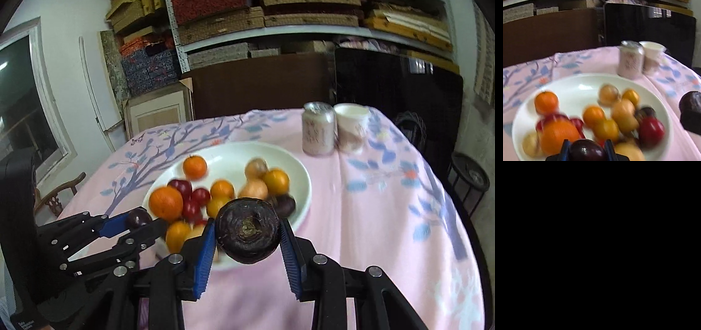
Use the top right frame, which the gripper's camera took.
Q: So how far away from us is the pink drink can at column 630, row 59 in this picture? (in mm) Roughly is fine.
A: 363 mm
Q: What distance separates the white plate at column 660, row 106 from the camera? (in mm) Roughly is fine.
A: 247 mm
Q: Depth to the point at column 553, row 79, please. (in mm) Roughly is fine.
A: 379 mm
Q: distance camera the point at column 540, row 41
(in mm) Roughly is fine.
A: 973 mm
